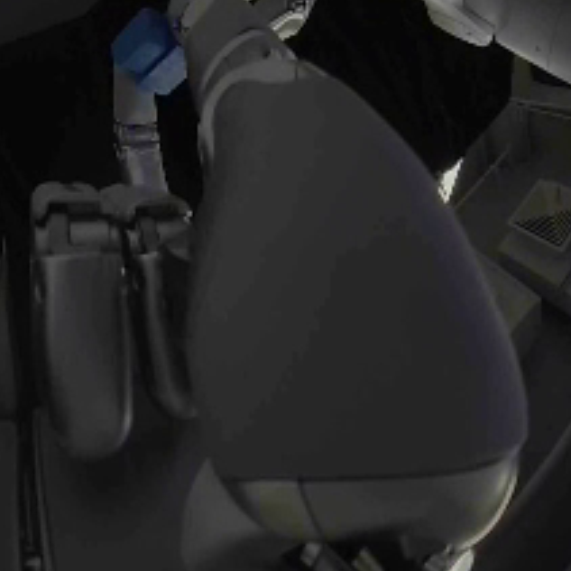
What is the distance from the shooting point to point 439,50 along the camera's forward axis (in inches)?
48.81

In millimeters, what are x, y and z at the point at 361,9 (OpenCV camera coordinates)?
(277, -698, 1044)

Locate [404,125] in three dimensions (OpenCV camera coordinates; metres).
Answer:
(0.451, -0.442, 1.268)

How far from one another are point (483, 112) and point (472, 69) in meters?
0.178

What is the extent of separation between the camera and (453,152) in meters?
1.439

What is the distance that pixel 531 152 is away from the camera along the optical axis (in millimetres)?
3254

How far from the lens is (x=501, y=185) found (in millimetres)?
3222

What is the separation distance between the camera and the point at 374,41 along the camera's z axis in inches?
43.42

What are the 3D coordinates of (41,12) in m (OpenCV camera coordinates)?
(-0.347, -0.297, 0.375)

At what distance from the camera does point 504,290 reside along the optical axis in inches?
104.44

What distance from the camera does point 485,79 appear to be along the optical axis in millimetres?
1404

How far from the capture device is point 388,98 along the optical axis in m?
1.199

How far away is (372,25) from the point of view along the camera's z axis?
1080mm
